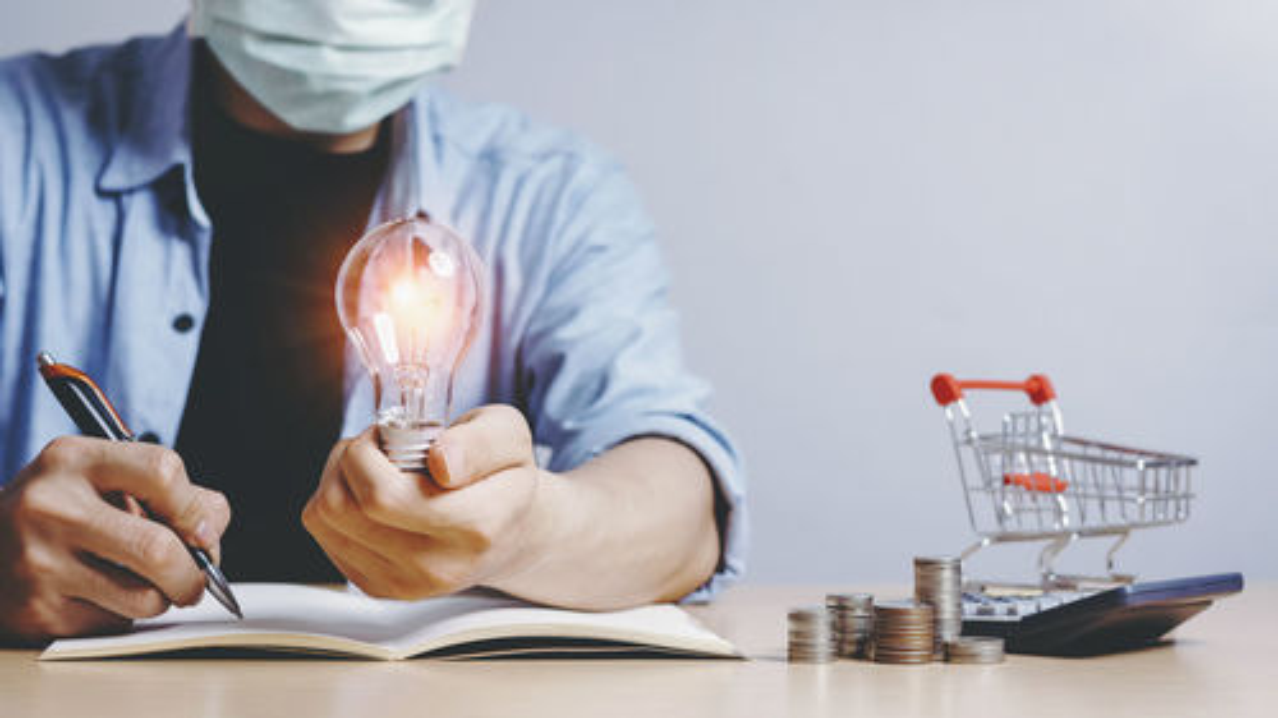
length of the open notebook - 27.5 cm.
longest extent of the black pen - 13.7 cm.
